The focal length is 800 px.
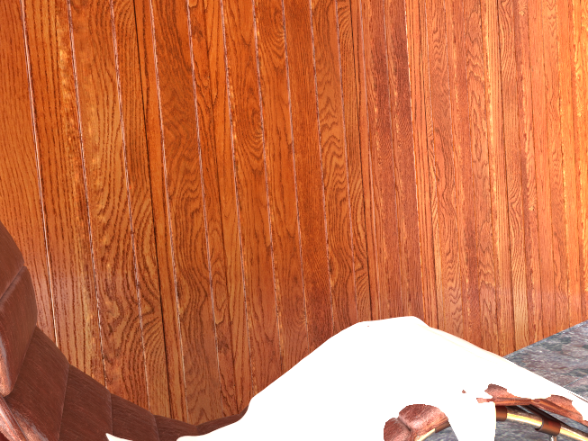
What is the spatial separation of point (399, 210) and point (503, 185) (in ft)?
2.24

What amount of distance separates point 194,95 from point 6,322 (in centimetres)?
121

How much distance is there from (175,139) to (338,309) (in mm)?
833

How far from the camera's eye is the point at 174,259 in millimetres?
2235

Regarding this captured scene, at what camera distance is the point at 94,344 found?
6.82 ft

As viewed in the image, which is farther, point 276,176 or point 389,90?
point 389,90

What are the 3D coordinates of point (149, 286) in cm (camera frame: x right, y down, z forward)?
(-39, 18, 218)

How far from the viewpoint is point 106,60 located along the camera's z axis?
82.0 inches

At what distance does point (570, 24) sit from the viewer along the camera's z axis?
144 inches

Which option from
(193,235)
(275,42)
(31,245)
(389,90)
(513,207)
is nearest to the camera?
(31,245)

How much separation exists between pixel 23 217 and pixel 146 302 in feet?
1.34

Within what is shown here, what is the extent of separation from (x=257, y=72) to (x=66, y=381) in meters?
1.21

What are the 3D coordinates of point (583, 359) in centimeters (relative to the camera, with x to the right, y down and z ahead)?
(118, 57, 320)

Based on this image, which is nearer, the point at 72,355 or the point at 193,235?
the point at 72,355

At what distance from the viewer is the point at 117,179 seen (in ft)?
6.93

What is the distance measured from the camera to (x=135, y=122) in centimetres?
214

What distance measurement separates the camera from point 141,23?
2.15m

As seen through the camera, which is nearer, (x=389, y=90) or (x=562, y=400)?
(x=562, y=400)

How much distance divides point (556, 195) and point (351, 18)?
1489 mm

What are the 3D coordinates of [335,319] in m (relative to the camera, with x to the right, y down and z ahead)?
(0.14, 0.33, 2.66)

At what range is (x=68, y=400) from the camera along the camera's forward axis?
142 centimetres

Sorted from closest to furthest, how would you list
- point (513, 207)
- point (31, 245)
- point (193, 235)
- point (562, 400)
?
point (562, 400)
point (31, 245)
point (193, 235)
point (513, 207)

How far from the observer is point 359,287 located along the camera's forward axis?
274 centimetres
